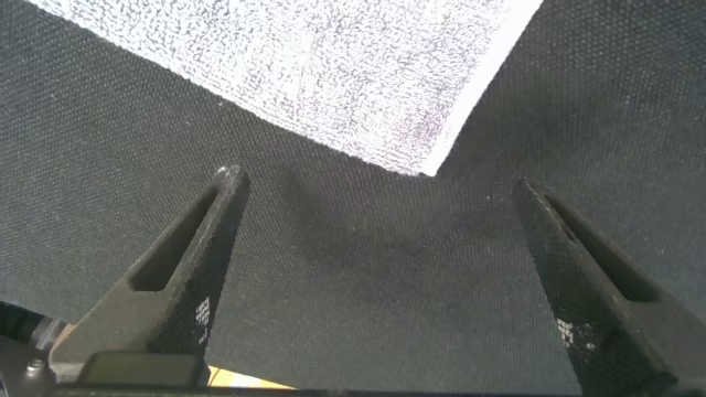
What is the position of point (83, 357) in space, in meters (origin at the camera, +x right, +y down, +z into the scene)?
(-0.048, 0.028, 0.063)

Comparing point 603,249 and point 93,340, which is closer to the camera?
point 93,340

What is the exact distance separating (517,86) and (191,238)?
0.401ft

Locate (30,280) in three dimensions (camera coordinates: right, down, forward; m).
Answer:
(-0.171, 0.042, 0.190)

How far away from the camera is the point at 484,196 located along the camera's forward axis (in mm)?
157

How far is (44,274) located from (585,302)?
24.1 centimetres

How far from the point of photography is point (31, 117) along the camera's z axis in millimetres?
142

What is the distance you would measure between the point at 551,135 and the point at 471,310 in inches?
4.06

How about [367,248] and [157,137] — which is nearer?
[157,137]

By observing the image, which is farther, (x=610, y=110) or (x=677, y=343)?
(x=610, y=110)

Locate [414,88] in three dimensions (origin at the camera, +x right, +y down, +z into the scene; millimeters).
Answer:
(23, -41, 128)

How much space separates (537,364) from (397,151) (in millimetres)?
176

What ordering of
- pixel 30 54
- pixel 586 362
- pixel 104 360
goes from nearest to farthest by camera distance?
pixel 104 360
pixel 586 362
pixel 30 54

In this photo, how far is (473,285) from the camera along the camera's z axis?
0.609 feet

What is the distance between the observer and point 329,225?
16.8cm

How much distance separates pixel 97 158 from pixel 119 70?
4.3 cm

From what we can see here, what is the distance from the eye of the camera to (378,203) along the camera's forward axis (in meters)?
0.160

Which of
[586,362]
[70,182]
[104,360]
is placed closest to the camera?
[104,360]

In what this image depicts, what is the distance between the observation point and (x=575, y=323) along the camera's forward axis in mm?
90

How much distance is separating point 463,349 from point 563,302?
0.440 ft

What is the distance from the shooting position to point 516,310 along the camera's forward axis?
0.640ft

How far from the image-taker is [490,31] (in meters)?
0.119

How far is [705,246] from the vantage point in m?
0.168
